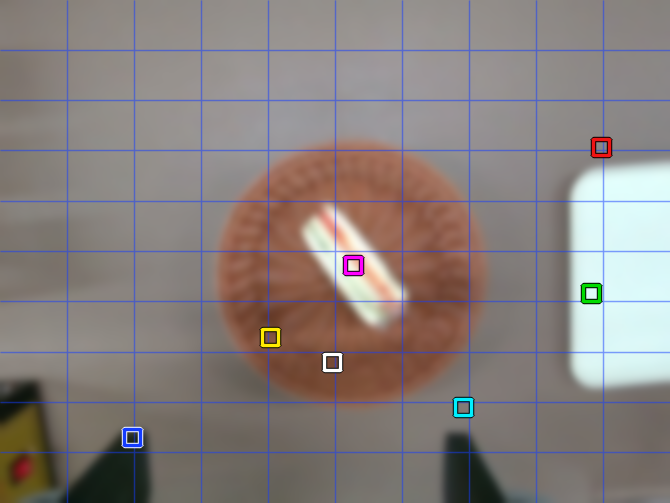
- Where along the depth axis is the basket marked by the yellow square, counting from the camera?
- 0.583 metres
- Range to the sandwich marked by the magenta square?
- 0.498 metres
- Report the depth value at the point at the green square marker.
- 0.599 metres
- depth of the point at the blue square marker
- 0.138 metres
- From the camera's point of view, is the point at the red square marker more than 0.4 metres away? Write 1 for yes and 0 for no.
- 1
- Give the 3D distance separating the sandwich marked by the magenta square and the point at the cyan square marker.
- 0.261 metres
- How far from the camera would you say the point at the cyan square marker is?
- 0.618 metres
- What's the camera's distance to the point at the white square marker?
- 0.595 metres
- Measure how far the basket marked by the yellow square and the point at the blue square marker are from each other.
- 0.448 metres
